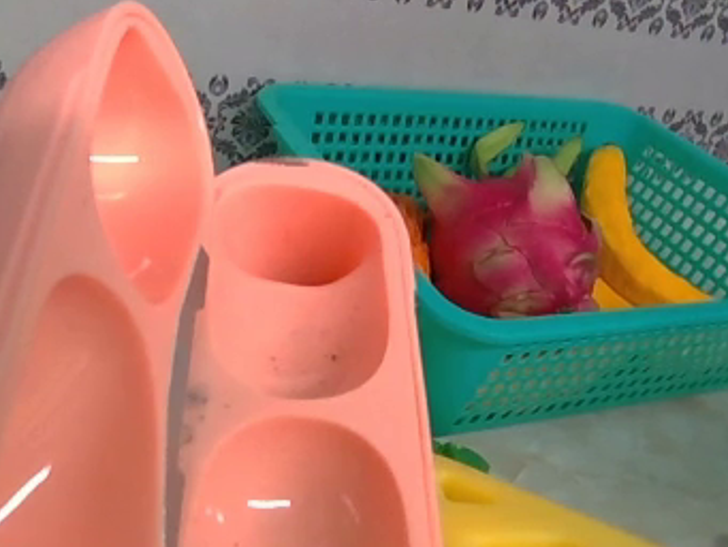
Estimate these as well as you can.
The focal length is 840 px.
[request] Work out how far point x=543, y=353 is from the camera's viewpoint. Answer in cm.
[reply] 43 centimeters
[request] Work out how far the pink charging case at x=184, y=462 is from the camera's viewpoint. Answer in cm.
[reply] 6 centimeters
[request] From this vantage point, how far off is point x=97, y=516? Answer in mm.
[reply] 61 millimeters
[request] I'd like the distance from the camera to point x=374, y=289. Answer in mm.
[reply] 79 millimeters
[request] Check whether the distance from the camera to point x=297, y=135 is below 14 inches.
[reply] no
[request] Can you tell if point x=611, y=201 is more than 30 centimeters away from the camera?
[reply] yes
